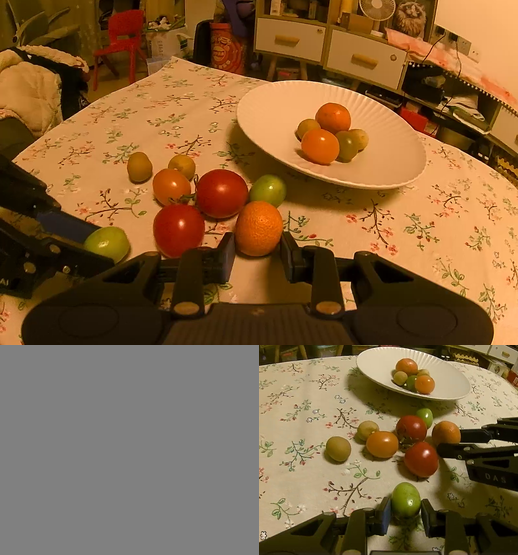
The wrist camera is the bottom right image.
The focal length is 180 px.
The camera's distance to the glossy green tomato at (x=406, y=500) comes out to 14.3 centimeters.
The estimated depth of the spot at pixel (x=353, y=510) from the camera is 16.2 centimeters.
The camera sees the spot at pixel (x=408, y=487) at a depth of 15.1 centimeters.
